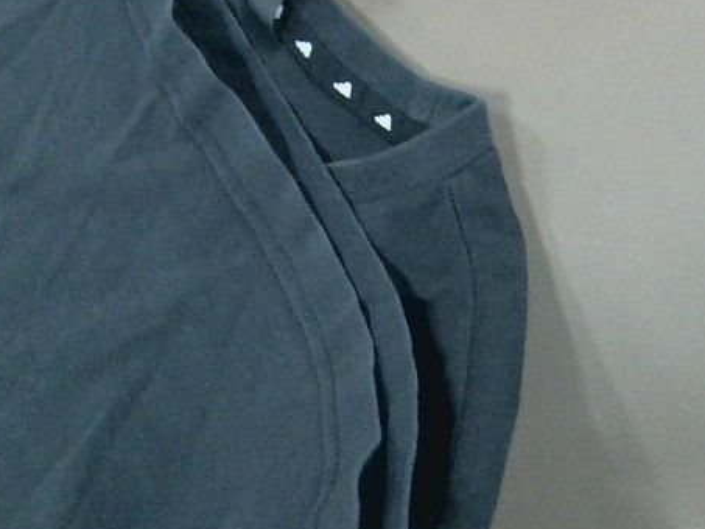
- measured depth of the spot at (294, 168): 0.25 m
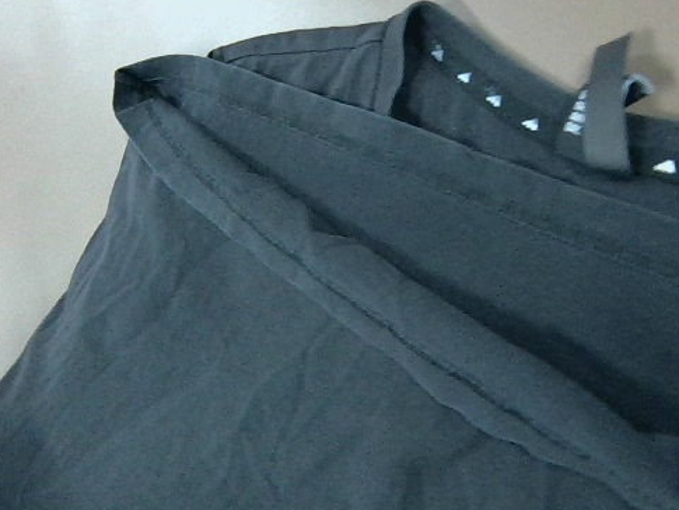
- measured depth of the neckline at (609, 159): 0.23 m
